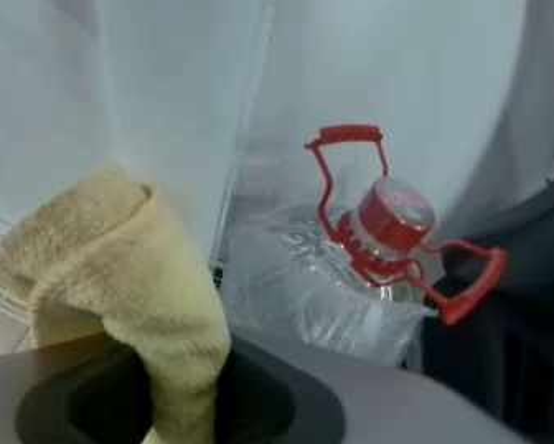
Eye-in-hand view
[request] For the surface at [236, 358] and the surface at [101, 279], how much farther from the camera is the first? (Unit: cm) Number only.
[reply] 2.2
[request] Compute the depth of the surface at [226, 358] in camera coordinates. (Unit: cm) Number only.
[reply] 8.5
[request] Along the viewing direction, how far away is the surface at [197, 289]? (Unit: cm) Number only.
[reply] 7.9
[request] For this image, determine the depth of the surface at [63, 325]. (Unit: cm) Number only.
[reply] 6.3
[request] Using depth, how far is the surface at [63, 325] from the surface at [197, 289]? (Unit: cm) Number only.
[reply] 5.0
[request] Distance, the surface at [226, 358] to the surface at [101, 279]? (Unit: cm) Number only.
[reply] 5.2
